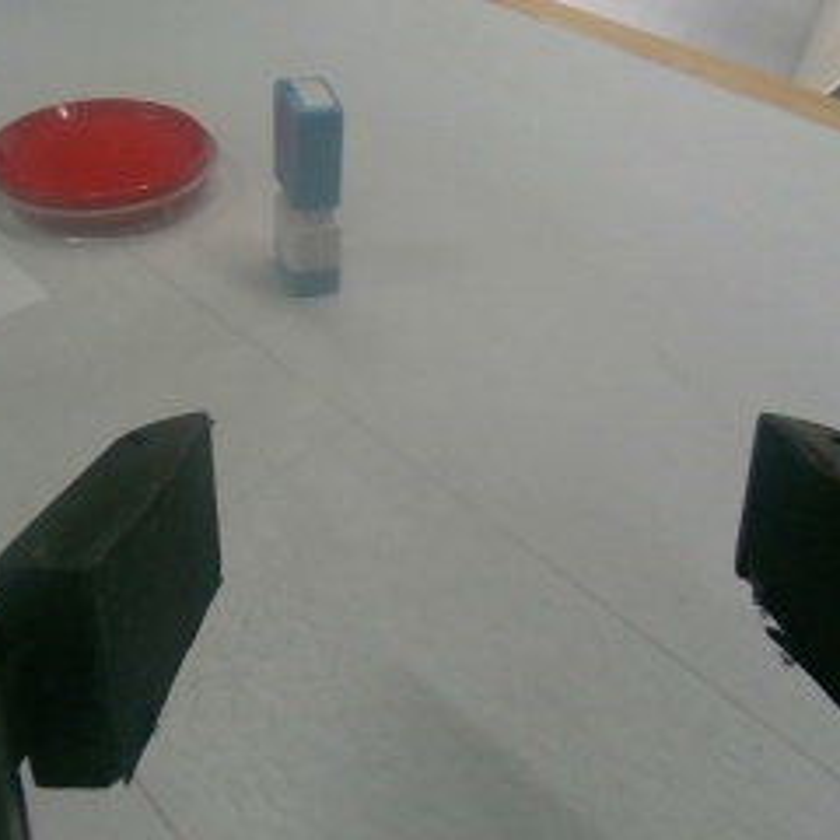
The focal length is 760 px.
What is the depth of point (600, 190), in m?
0.297
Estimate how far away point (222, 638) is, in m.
0.158
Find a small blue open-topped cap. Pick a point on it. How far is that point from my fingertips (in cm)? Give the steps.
Where the fingertips would meet: pixel (470, 477), depth ≈ 11.2 cm
Small blue open-topped cap: pixel (306, 106), depth ≈ 19.9 cm
Ahead = object depth − fingertip depth = 19.9 − 11.2 = 8.7 cm
Right of the fingertips ≈ -3.6 cm
Down from the fingertips ≈ -9.1 cm
Straight-line distance = √(ahead² + right² + down²) = √(8.7² + (-3.6)² + (-9.1)²) = 13.1 cm
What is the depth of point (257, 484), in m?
0.187
